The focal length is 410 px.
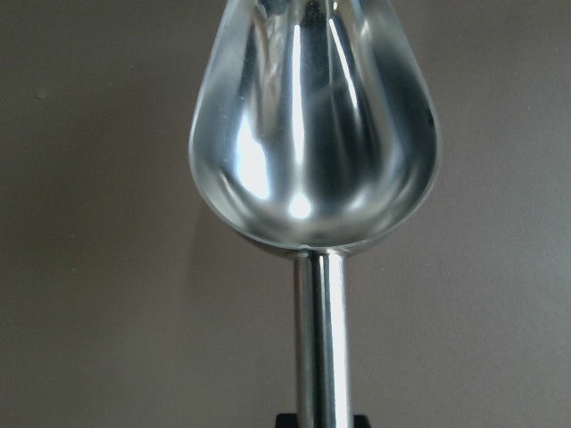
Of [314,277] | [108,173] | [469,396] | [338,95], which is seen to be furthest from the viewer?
[108,173]

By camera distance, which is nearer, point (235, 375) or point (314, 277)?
point (314, 277)

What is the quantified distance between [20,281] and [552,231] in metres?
0.320

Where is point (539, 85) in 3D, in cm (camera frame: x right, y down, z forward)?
(15.8, -8.0, 25.8)

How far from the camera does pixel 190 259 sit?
24.6 cm

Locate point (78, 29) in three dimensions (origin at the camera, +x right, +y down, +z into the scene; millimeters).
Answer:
(-136, -119, 268)

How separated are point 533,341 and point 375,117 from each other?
181 millimetres

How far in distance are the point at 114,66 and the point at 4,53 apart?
0.074 m

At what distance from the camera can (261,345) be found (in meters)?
0.239

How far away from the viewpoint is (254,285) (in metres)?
0.244

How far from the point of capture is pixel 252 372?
0.237 m

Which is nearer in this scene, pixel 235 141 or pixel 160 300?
pixel 235 141

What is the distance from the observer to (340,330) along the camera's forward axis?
115 mm

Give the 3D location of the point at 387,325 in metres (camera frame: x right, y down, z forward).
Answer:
(0.059, 0.066, 0.239)

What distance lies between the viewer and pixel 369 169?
13.9cm

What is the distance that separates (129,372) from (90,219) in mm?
93

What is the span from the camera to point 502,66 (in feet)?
0.852

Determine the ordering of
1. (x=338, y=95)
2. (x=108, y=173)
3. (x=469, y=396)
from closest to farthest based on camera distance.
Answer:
1. (x=338, y=95)
2. (x=469, y=396)
3. (x=108, y=173)

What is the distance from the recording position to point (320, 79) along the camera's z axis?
143 millimetres

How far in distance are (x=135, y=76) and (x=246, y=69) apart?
14.6 cm

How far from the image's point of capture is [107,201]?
252 millimetres

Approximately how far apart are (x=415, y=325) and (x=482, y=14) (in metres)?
0.201
